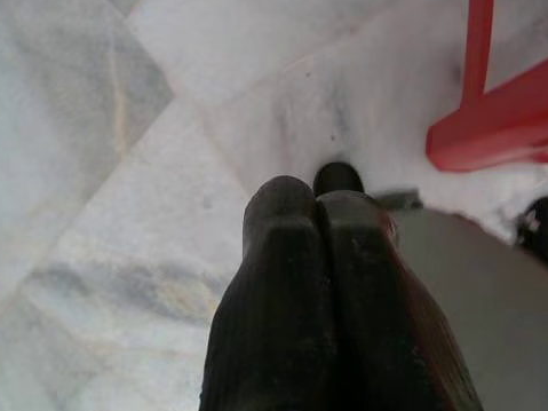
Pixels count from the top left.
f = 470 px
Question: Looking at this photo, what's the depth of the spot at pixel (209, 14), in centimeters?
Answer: roughly 62.4 centimeters

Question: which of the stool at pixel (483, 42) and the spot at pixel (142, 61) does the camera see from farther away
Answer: the spot at pixel (142, 61)

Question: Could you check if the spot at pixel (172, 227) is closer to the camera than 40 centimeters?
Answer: no

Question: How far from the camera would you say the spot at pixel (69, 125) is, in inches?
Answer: roughly 25.4 inches

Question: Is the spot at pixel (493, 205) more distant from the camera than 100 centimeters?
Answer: no

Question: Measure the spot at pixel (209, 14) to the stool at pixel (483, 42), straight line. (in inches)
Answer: roughly 13.8 inches

